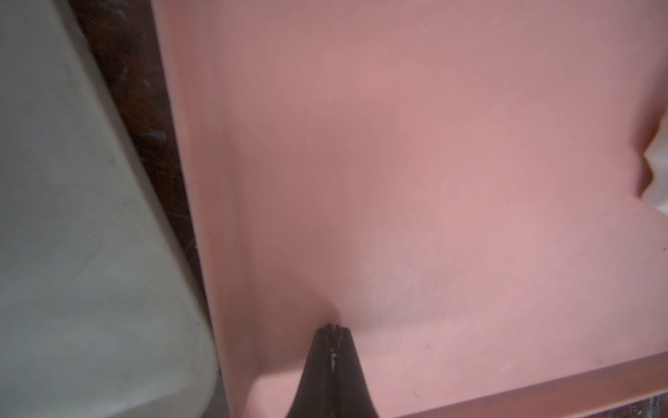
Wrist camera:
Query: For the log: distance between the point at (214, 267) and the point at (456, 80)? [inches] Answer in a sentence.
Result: Measured in 3D, the distance from the point at (214, 267) to the point at (456, 80) is 4.1 in.
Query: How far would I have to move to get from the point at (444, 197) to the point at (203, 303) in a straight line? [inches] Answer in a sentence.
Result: The actual distance between the point at (444, 197) and the point at (203, 303) is close to 3.7 in.
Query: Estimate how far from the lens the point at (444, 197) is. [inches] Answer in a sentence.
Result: From the viewpoint of this photo, the point at (444, 197) is 3.6 in away.
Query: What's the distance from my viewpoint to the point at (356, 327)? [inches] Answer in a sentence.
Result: The estimated depth of the point at (356, 327) from the camera is 3.9 in.
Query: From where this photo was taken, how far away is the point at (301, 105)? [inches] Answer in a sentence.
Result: Relative to the camera, the point at (301, 105) sits at a depth of 3.0 in.
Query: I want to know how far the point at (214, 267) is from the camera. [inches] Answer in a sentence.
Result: In camera coordinates, the point at (214, 267) has a depth of 3.1 in.
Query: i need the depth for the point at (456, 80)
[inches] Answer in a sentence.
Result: The distance from the camera to the point at (456, 80) is 3.3 in.
